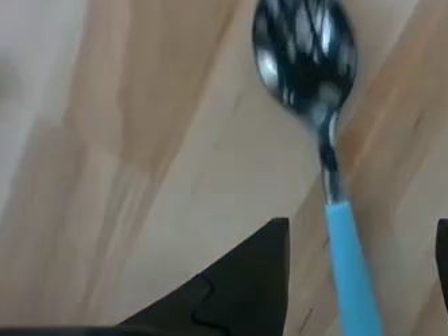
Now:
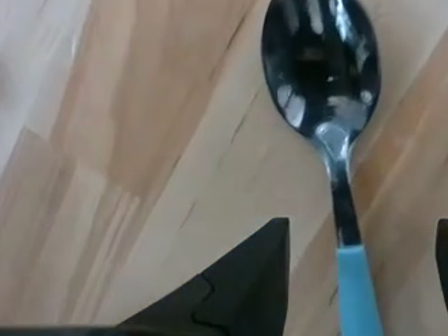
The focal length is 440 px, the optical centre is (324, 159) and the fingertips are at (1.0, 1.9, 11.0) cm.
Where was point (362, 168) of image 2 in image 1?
[344, 137]
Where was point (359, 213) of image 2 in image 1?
[344, 176]
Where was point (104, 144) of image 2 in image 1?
[114, 128]
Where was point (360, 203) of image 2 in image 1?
[344, 168]
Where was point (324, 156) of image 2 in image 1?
[312, 131]
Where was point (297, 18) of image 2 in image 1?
[283, 16]
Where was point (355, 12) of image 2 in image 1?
[332, 9]
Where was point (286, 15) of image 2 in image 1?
[273, 13]
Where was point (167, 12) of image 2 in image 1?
[161, 7]
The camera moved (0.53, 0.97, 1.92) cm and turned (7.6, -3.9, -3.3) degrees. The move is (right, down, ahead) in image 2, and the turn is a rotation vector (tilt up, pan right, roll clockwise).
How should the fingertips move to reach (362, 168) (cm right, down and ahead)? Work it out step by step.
Same point in image 1: (344, 137)
Lens distortion: small
Without the rotation = (344, 137) rotated by (-7.6, 3.9, 3.3) degrees = (374, 198)
Shift in y = 198 - 168 = 30 px
Pixels from centre = 198 - 159 = 39 px
Depth = (focal length * move down - pixels from centre * move ahead) / shift = (440 * 0.97 - 39 * 1.92) / 30 = (426.8 - 74.88) / 30 = 351.92 / 30 = 11.7 cm
Right of the camera = (x - centre x) * depth / focal length = (362 - 324) * 11.7 / 440 = 1.0 cm
Down from the camera = (y - centre y) * depth / focal length = (168 - 159) * 11.7 / 440 = 0.2 cm
From the fingertips = (right, down, depth) - fingertips = (1.0, 0.2, 11.7) - (1.0, 1.9, 11.0) = (0.0, -1.7, 0.7) cm
Would the fingertips close on that exact spot? maybe
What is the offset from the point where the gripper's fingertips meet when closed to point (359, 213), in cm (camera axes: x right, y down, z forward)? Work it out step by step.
Same point in image 1: (344, 176)
Lens distortion: small
Without the rotation = (344, 176) rotated by (-7.6, 3.9, 3.3) degrees = (372, 237)
Shift in y = 237 - 213 = 24 px
Pixels from centre = 237 - 159 = 78 px
Depth = (focal length * move down - pixels from centre * move ahead) / shift = (440 * 0.97 - 78 * 1.92) / 24 = (426.8 - 149.76) / 24 = 277.04 / 24 = 11.5 cm
Right of the camera = (x - centre x) * depth / focal length = (359 - 324) * 11.5 / 440 = 0.9 cm
Down from the camera = (y - centre y) * depth / focal length = (213 - 159) * 11.5 / 440 = 1.4 cm
From the fingertips = (right, down, depth) - fingertips = (0.9, 1.4, 11.5) - (1.0, 1.9, 11.0) = (-0.1, -0.5, 0.5) cm
Would the fingertips close on that exact spot? maybe
